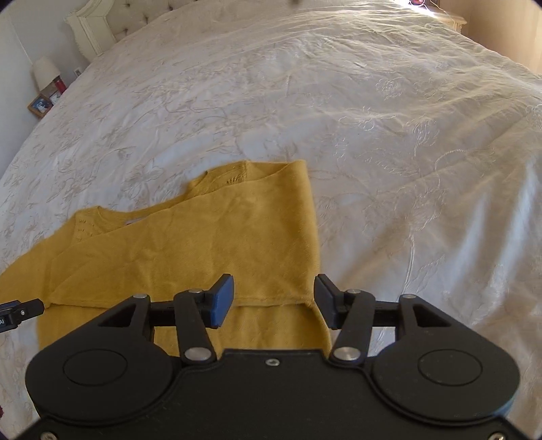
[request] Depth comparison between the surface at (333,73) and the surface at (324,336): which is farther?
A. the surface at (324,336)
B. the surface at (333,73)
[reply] B
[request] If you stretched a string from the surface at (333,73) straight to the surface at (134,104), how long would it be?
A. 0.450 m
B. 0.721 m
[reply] A
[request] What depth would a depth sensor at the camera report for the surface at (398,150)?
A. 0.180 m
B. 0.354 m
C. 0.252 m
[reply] C
